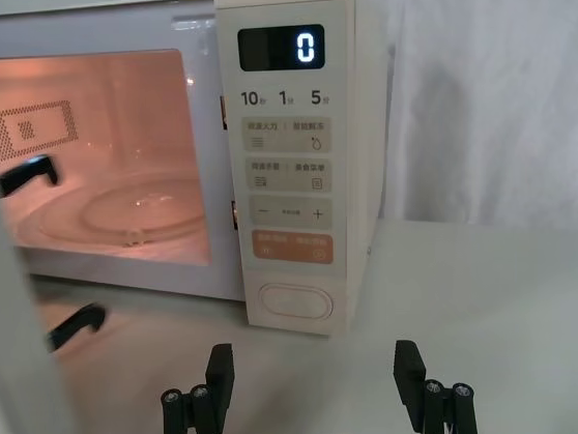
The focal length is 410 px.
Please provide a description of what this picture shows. A white microwave oven with its door open and its interior lit stands on a pale surface in front of a white curtain, with black gripper parts visible in the foreground.
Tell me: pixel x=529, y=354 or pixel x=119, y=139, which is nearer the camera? Closer: pixel x=529, y=354
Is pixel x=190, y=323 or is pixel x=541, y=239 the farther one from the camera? Pixel x=541, y=239 is deeper.
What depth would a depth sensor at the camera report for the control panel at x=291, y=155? 26 cm or so.
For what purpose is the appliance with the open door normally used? Heating food
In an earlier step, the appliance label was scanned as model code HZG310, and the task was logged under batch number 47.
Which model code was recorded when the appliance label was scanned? HZG310
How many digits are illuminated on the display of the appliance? There is one illuminated digit on the display.
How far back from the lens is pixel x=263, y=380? Pixel x=263, y=380 sits about 29 cm away.
